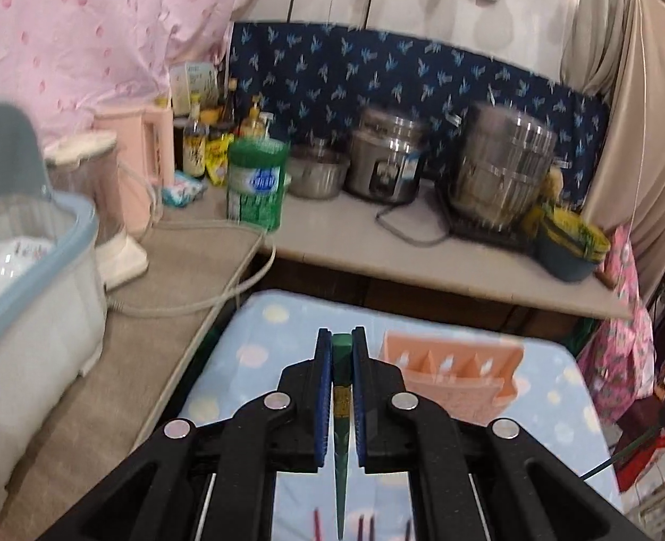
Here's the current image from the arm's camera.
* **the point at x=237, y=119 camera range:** 37.8 in.
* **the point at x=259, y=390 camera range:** 17.1 in.
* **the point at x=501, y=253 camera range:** 32.6 in.
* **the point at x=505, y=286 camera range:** 27.4 in.
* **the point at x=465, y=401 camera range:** 13.1 in.
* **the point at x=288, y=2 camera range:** 36.0 in.
